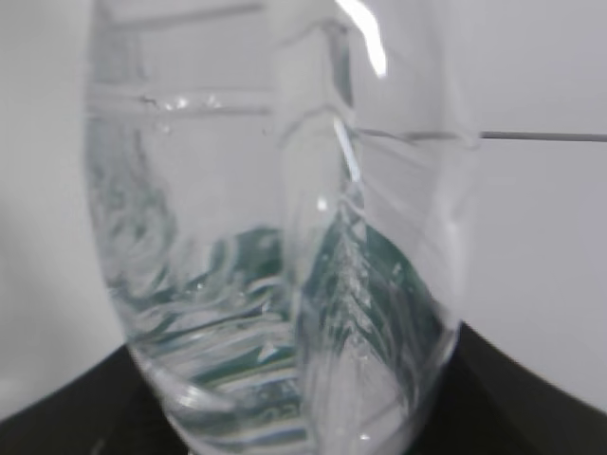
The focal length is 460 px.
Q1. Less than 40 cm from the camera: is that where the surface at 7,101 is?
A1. yes

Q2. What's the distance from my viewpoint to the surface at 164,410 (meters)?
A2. 0.082 m

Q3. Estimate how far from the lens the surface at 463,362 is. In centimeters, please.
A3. 8.0 cm

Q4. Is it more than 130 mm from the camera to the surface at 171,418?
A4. no

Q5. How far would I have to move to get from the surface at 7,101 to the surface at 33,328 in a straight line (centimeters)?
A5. 10.8 cm

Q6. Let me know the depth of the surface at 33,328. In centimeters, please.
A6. 22.9 cm

